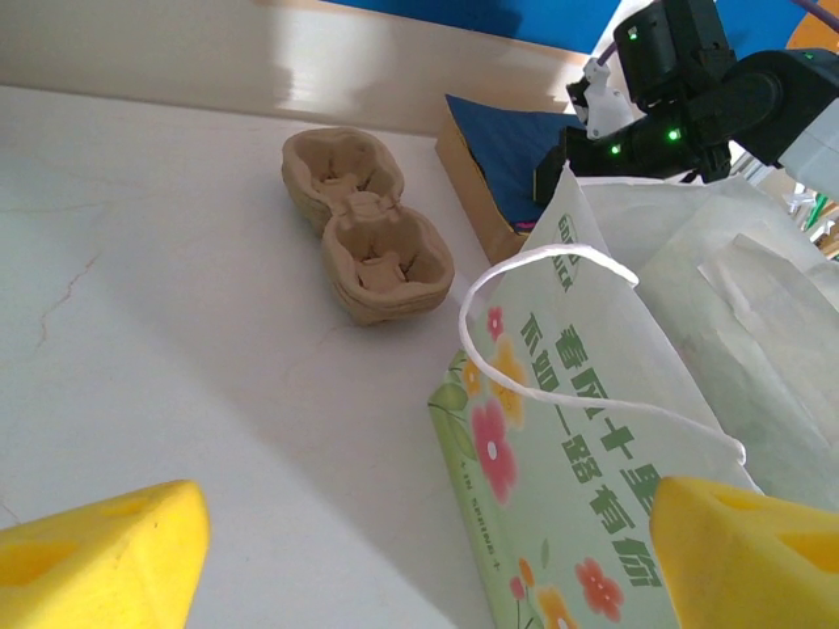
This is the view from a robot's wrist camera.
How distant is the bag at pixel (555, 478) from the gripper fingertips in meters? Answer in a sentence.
From the end effector fingertips to the bag at pixel (555, 478) it is 0.190 m.
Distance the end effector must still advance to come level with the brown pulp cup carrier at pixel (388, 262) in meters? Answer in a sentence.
The fingertips would come level with the brown pulp cup carrier after a forward move of 0.390 m.
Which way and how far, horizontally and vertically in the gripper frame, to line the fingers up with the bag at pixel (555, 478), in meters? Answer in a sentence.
The sideways and vertical offset from the gripper's axis to the bag at pixel (555, 478) is 0.067 m to the right and 0.119 m down.
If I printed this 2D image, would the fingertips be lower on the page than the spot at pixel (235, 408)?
Yes.
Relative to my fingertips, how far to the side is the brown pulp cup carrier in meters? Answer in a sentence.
The TCP must translate sideways to align with the brown pulp cup carrier, by 0.034 m to the left.
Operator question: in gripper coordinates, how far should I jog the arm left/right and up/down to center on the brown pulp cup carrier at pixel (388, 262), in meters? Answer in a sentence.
The in-plane displacement from the gripper axis to the brown pulp cup carrier at pixel (388, 262) amounts to 0.034 m to the left and 0.096 m down.
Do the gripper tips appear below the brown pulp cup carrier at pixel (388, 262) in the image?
Yes.
